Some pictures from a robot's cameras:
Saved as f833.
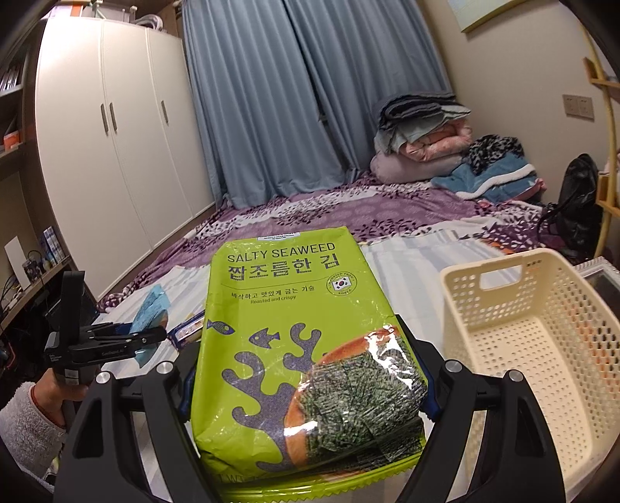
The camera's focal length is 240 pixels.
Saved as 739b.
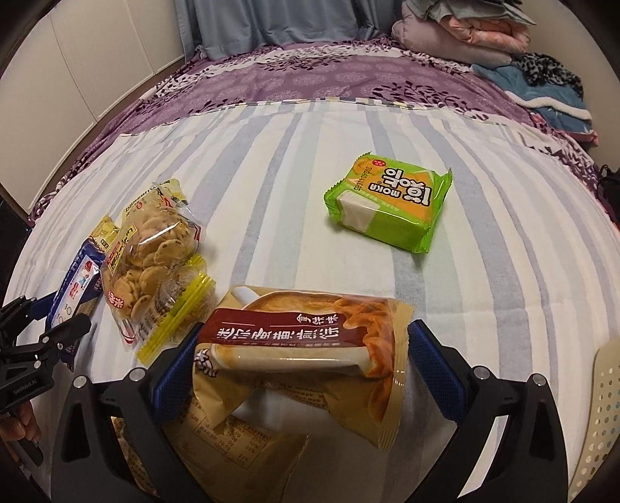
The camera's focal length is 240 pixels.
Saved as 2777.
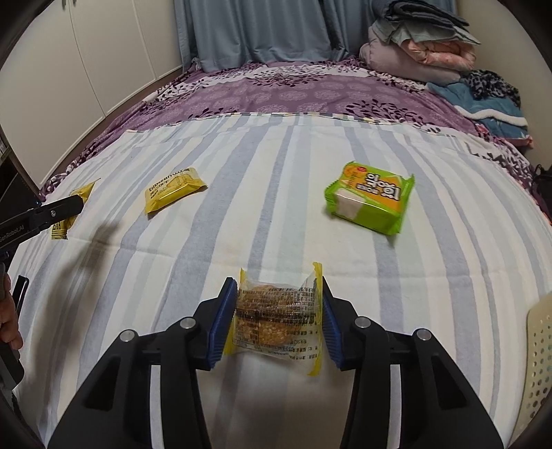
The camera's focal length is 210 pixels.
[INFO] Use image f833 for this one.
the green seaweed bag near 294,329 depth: 95 mm
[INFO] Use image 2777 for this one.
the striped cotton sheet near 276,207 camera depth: 197 mm
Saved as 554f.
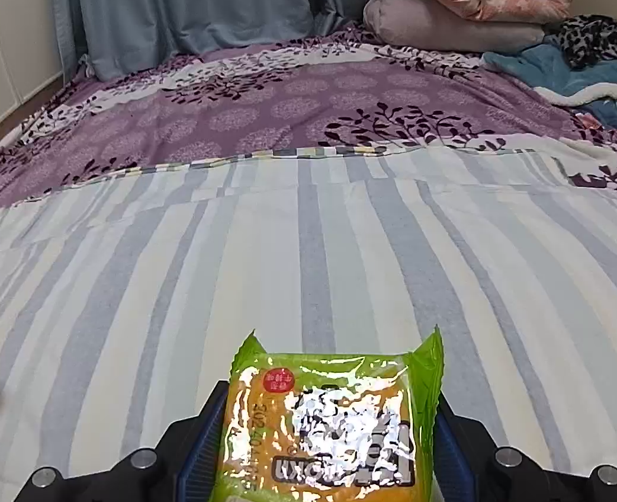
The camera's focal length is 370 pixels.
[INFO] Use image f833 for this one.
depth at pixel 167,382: 64 mm
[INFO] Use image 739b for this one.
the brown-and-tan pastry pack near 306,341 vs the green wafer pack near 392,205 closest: the brown-and-tan pastry pack
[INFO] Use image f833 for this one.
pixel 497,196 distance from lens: 798 mm
